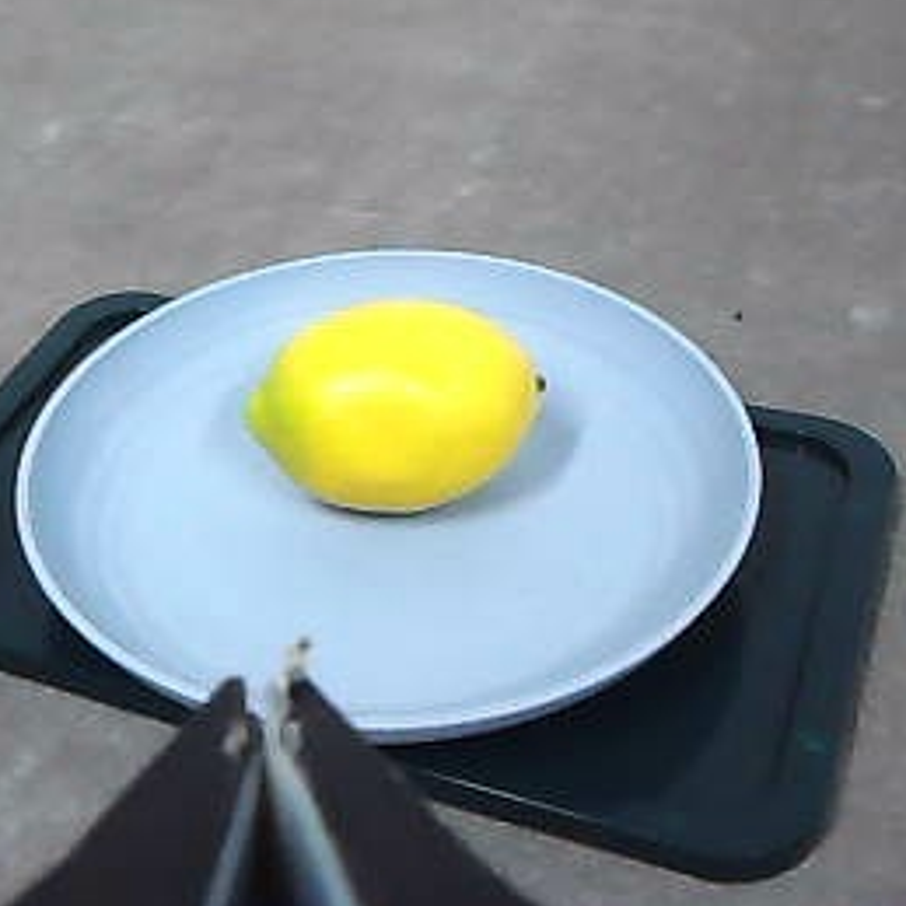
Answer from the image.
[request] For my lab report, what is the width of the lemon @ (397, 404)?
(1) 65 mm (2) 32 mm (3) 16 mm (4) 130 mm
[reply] 1
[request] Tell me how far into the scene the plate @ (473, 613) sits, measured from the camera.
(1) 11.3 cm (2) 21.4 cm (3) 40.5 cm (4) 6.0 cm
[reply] 3
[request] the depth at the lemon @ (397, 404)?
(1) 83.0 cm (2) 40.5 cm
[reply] 2
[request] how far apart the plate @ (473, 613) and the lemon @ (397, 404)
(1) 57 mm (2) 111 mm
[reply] 1
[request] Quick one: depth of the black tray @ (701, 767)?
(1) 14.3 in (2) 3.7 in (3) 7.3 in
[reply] 1
